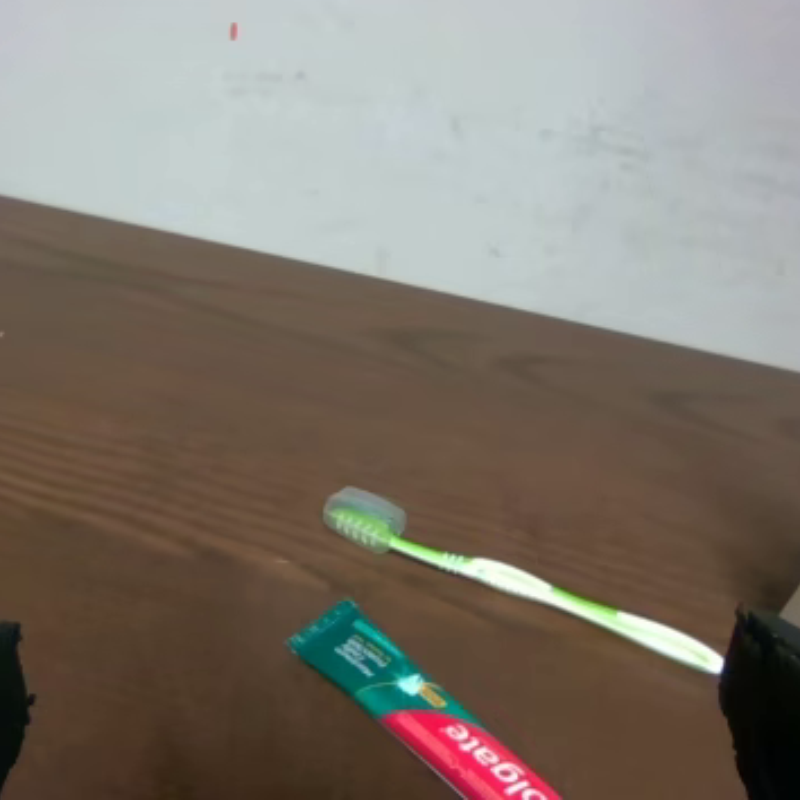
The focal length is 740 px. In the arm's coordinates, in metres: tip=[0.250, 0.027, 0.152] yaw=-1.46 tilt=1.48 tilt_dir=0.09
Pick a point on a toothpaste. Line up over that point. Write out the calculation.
Toothpaste: pixel (342, 645)
Where the gripper would land: below the image
Error right in the image ~ 0.025 m
Error up in the image ~ 0.132 m
Image right, in the arm's axes = (cos(yaw), sin(yaw)) = (cos(-1.46), sin(-1.46)) = (0.111, -0.994)
Image up, in the arm's axes = (-sin(yaw), cos(yaw)) = (0.994, 0.111)
Move = error right * image right + error up * image up = 0.025 * (0.111, -0.994) + 0.132 * (0.994, 0.111) = (0.134, -0.010) m
New position = tip + move = (0.250, 0.027) + (0.134, -0.010) = (0.384, 0.017) m
Distance to move = sqrt(0.134**2 + (-0.010)**2) = 0.134 m
Lined up already (within 0.02 m)? 0.134 >= 0.02, so no
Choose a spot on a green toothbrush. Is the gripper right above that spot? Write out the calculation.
Green toothbrush: pixel (362, 516)
Where the gripper would land: below the image
Error right in the image ~ 0.032 m
Error up in the image ~ 0.208 m
Image right, in the arm's axes = (cos(yaw), sin(yaw)) = (cos(-1.46), sin(-1.46)) = (0.111, -0.994)
Image up, in the arm's axes = (-sin(yaw), cos(yaw)) = (0.994, 0.111)
Move = error right * image right + error up * image up = 0.032 * (0.111, -0.994) + 0.208 * (0.994, 0.111) = (0.210, -0.009) m
New position = tip + move = (0.250, 0.027) + (0.210, -0.009) = (0.460, 0.018) m
Distance to move = sqrt(0.210**2 + (-0.009)**2) = 0.210 m
Lined up (within 0.02 m)? 0.210 >= 0.02, so no
